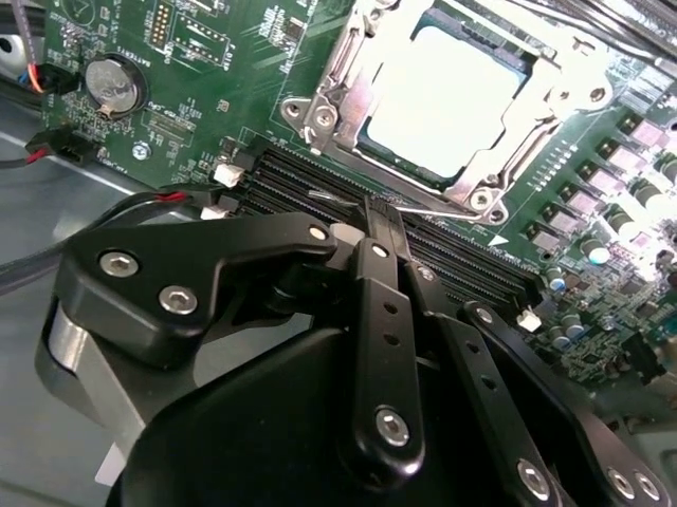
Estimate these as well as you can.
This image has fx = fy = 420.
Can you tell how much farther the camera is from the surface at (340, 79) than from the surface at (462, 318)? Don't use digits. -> Three centimetres.
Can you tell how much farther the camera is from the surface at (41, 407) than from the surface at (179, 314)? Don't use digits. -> Four centimetres.
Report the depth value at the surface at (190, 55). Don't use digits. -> Fifteen centimetres.
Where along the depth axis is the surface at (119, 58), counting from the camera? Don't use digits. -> Sixteen centimetres.
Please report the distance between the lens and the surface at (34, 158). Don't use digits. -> Sixteen centimetres.
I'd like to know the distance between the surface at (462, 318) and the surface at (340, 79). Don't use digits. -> Nine centimetres.
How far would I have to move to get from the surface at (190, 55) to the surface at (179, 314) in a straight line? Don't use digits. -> Twelve centimetres.
